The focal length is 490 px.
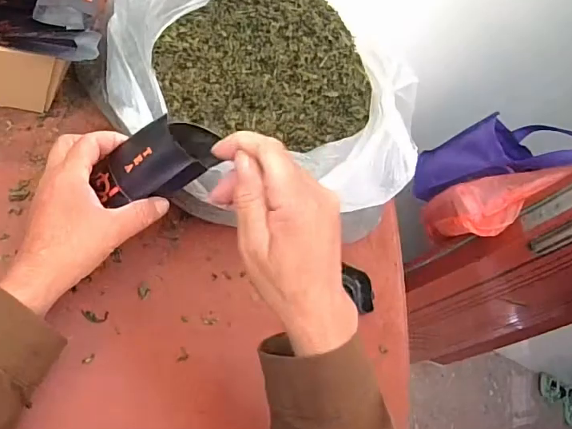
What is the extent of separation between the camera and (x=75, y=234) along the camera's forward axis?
316 mm

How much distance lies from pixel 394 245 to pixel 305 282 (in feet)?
1.426

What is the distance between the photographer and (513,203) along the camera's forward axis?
76.8 cm

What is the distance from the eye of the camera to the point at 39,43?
1.228ft

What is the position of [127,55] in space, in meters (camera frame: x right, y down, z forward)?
(-0.129, -0.146, 0.410)

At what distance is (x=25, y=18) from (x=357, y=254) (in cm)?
47.3

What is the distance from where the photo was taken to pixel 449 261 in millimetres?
850

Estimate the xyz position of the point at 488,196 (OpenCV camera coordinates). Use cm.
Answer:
(34.5, -4.5, 77.3)

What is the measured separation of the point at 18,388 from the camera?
0.286 metres

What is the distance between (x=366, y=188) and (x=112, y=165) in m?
0.248

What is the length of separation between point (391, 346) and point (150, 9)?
46.9cm

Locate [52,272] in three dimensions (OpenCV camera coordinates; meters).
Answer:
(-0.157, 0.037, 0.304)

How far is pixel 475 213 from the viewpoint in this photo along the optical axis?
76.7cm

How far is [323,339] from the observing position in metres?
0.328

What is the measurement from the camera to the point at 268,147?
0.997ft

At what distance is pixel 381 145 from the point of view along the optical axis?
504 millimetres

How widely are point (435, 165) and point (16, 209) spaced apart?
775 millimetres
